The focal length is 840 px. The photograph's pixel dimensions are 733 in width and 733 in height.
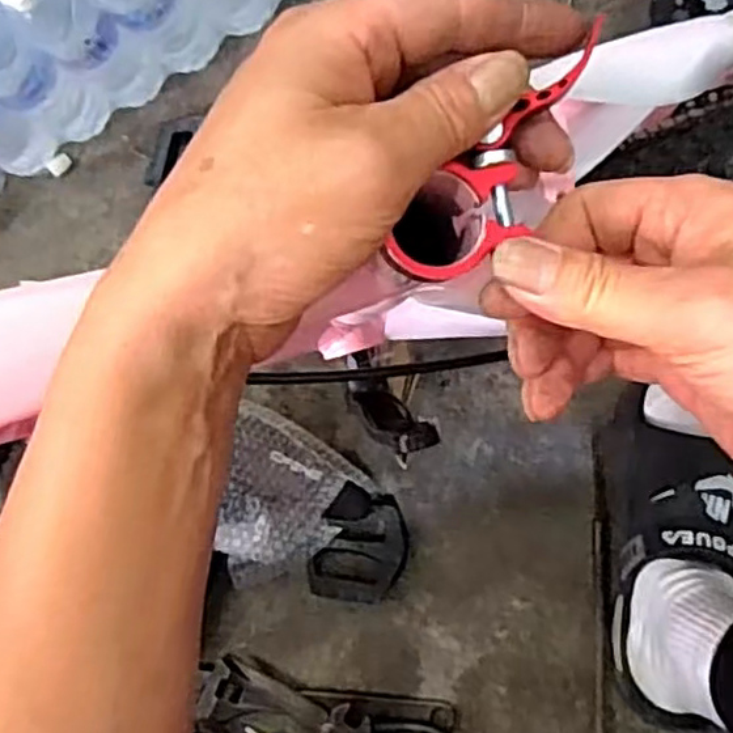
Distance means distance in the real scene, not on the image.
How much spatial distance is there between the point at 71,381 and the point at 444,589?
553 millimetres

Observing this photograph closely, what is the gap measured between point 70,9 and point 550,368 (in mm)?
533

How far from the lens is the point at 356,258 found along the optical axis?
230 millimetres

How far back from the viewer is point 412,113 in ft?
0.77

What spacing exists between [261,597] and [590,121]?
53.8 centimetres

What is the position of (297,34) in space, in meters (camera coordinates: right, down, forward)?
(-0.019, -0.091, 0.225)

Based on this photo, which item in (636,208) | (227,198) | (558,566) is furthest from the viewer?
(558,566)

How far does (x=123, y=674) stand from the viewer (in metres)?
0.24

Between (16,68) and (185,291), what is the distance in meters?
0.53

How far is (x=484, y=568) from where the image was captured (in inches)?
28.57

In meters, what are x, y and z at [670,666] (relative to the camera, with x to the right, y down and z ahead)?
(0.211, 0.207, 0.590)

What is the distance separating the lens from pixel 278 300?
0.754ft

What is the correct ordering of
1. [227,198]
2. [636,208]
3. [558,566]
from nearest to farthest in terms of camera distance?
[227,198]
[636,208]
[558,566]

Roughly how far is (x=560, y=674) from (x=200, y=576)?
20.79 inches

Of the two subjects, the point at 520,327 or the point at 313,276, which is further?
the point at 520,327

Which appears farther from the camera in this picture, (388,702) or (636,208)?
(388,702)

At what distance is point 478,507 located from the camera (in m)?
0.73

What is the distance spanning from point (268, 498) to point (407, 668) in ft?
0.69

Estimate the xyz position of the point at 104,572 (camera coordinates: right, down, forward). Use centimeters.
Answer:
(-7.3, 5.7, 23.3)

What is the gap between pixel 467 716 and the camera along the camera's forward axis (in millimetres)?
719

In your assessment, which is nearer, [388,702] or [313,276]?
[313,276]

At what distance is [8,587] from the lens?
23.5cm

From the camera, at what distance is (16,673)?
230 millimetres
